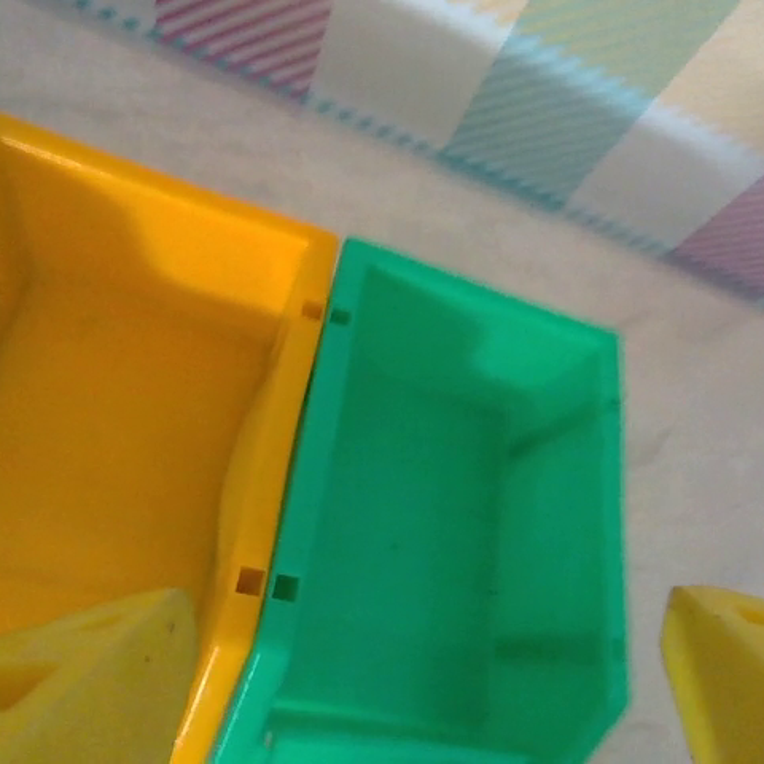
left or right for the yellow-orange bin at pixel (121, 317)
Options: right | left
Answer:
left
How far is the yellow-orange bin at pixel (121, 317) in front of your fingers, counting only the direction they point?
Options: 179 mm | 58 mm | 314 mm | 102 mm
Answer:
179 mm
